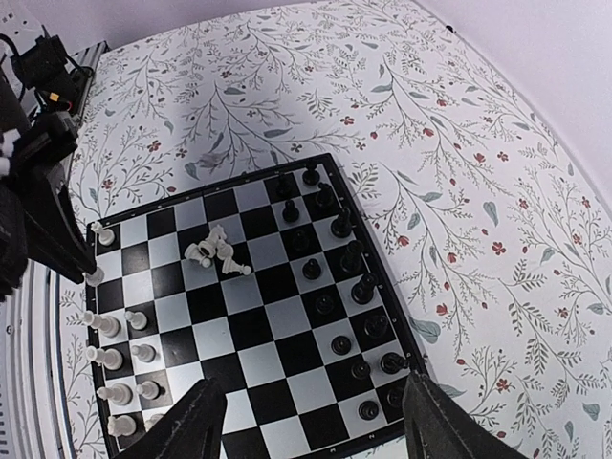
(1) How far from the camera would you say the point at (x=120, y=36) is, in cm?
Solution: roughly 56.1 centimeters
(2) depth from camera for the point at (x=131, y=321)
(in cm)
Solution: roughly 24.1 centimeters
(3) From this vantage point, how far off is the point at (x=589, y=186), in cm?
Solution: roughly 35.1 centimeters
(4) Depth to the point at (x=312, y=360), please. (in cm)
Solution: roughly 24.3 centimeters
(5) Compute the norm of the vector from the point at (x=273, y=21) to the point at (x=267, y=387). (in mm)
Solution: roughly 602 millimeters
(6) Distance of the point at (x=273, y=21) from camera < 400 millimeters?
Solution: no
